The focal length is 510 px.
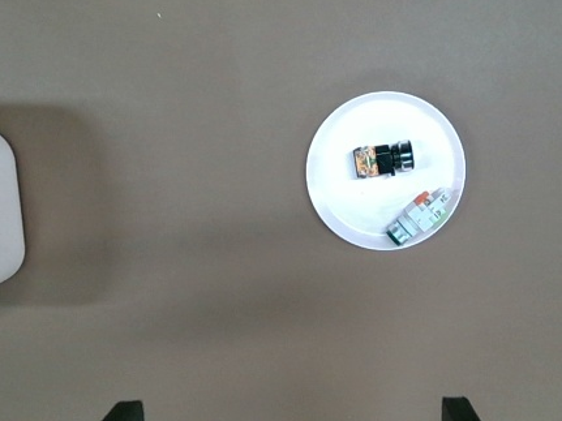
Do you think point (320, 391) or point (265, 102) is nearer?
point (265, 102)

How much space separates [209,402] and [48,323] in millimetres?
237

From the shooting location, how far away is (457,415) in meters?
0.131

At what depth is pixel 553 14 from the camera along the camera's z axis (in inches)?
21.40

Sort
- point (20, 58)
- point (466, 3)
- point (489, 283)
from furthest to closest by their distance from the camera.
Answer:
point (20, 58) → point (489, 283) → point (466, 3)

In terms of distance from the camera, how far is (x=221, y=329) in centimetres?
65.9

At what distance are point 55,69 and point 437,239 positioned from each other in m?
0.505

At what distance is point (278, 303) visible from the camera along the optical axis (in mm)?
642

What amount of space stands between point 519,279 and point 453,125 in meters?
0.207

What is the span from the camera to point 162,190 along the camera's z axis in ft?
2.101

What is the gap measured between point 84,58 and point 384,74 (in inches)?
14.06

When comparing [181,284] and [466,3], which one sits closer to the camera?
[466,3]

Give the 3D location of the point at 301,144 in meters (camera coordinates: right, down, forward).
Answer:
(0.026, -0.079, 0.607)

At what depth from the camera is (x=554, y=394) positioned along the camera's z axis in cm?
61.0

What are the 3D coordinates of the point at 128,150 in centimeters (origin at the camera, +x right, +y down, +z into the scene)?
(-18.5, -7.3, 63.8)

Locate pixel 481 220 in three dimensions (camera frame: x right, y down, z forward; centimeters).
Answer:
(24.2, 1.3, 59.0)

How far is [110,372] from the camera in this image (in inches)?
27.21

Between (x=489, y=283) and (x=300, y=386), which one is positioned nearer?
(x=489, y=283)

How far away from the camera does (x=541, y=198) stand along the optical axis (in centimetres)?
57.6

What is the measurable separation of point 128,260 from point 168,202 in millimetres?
94

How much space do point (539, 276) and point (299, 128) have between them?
13.57 inches

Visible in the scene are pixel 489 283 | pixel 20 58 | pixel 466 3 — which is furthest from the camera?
pixel 20 58

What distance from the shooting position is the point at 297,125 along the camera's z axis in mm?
604
